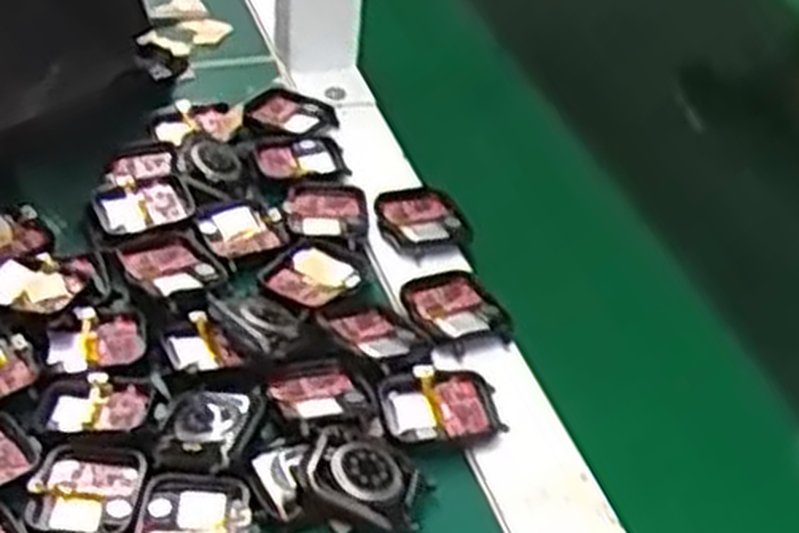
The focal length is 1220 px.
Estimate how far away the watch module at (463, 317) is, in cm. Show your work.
Opposite edges: (406, 312), (508, 312)
True span ≈ 4.3 cm
Apparent span = 508 − 406 = 102 px
Distance from the camera = focal length × true span / apparent span = 1220 × 4.3 / 102 = 51.4 cm
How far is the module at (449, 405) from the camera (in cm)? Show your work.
Opposite edges: (380, 408), (495, 405)
True span ≈ 4.4 cm
Apparent span = √((495 − 380)² + (408 − 405)²) = 115 px
Distance from the camera = focal length × true span / apparent span = 1220 × 4.4 / 115 = 46.7 cm
